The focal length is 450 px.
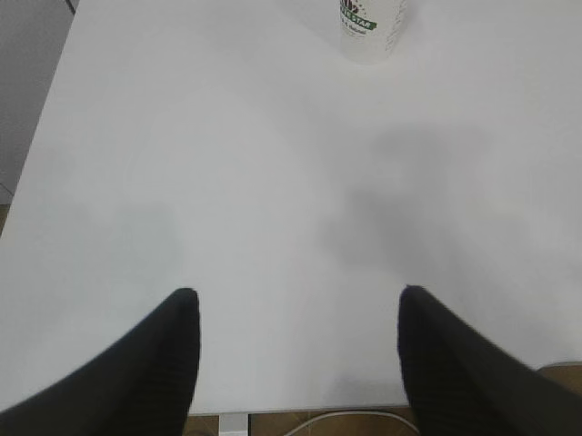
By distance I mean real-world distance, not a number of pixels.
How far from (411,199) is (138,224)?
0.793 ft

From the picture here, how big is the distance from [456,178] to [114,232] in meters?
0.309

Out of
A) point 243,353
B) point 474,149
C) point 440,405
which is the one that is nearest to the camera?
point 440,405

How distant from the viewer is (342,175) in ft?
1.358

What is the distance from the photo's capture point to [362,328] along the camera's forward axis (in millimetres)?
342

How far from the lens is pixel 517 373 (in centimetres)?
7.7

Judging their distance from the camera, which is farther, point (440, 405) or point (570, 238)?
point (570, 238)

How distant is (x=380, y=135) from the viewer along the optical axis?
0.436m

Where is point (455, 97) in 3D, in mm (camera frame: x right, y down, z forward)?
(168, -108, 460)

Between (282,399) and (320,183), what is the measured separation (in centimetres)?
18.4

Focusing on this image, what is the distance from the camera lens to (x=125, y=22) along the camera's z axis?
0.531 m

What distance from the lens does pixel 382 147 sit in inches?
16.90

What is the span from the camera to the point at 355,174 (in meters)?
0.413

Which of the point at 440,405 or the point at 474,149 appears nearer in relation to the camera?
the point at 440,405

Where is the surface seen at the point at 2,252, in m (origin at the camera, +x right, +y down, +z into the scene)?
(-0.246, 0.042, 0.384)

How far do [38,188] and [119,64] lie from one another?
165mm

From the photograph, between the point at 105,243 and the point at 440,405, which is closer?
the point at 440,405

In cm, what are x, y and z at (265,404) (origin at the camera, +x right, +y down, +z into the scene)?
(-1.8, 14.2, 31.7)

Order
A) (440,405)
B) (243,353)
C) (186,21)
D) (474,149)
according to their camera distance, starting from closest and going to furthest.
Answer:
(440,405) → (243,353) → (474,149) → (186,21)

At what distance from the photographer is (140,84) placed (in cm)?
47.9

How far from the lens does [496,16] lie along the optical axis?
521 millimetres

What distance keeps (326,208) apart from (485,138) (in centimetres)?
17.3

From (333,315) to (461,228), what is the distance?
135 millimetres
